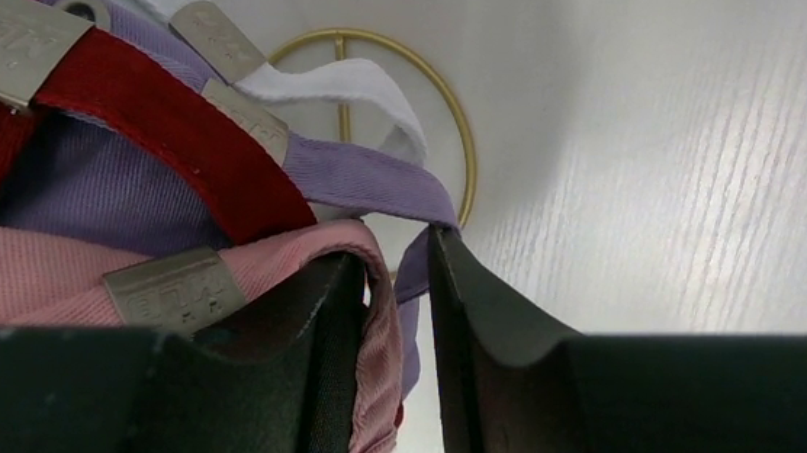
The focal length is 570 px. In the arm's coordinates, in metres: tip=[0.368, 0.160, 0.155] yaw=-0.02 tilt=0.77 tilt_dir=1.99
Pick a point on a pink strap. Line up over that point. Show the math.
Pink strap: pixel (376, 301)
Where the gripper would land: (508, 139)
Gap right in the image ≈ 0.002 m
Gap up in the image ≈ -0.014 m
Image right, in the arm's axes = (cos(yaw), sin(yaw)) = (cos(-0.02), sin(-0.02)) = (1.000, -0.020)
Image up, in the arm's axes = (-sin(yaw), cos(yaw)) = (0.020, 1.000)
Move = gap right × image right + gap up × image up = 0.002 × (1.000, -0.020) + (-0.014) × (0.020, 1.000) = (0.002, -0.014) m
Goal = tip + move = (0.368, 0.160) + (0.002, -0.014) = (0.370, 0.146) m
Distance to move = √(0.002² + (-0.014)²) = 0.014 m
Lined up already (within 0.02 m)? 0.014 < 0.02, so yes
